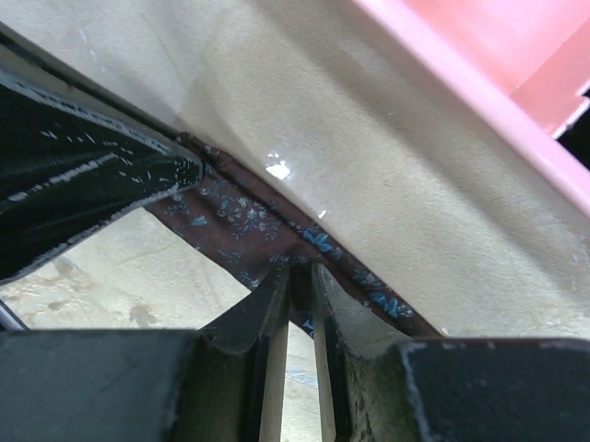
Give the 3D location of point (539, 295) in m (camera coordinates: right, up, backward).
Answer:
(0.094, -0.027, -0.142)

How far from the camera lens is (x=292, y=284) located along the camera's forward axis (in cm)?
15.8

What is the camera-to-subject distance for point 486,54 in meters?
0.13

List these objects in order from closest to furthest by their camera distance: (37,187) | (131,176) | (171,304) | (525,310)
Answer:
1. (37,187)
2. (131,176)
3. (525,310)
4. (171,304)

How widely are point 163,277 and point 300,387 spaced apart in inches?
3.50

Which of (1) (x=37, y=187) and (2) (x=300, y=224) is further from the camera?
(2) (x=300, y=224)

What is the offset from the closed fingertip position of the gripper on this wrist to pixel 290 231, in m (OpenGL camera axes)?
(-0.004, 0.016, -0.007)

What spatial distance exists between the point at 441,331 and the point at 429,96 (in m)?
0.10

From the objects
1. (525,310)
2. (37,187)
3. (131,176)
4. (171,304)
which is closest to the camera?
(37,187)

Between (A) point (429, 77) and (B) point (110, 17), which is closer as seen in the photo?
(A) point (429, 77)

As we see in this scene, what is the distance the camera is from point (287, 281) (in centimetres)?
12.8

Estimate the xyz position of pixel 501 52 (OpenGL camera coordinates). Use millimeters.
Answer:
(70, 61, -126)

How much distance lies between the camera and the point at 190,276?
181 millimetres

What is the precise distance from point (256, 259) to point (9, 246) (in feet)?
0.28

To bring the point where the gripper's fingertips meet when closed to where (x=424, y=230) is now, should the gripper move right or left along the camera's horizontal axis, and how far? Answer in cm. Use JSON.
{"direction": "right", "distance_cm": 5.1}

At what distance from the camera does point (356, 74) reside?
0.462ft

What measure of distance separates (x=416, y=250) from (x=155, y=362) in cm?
13.3

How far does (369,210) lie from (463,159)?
0.04 metres

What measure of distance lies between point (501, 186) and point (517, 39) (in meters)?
0.05

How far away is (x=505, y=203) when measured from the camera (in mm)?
138

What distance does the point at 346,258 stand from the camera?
156 mm

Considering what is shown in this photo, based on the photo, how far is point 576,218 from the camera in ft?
0.44

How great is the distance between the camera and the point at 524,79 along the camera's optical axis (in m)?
0.12

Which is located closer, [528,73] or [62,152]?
[62,152]

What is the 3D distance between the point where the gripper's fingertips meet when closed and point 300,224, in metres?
0.02

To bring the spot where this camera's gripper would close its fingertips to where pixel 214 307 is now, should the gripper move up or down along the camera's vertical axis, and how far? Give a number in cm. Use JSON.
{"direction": "down", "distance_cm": 2.2}

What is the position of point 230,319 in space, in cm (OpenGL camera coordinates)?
(-1.7, -2.2, -8.7)
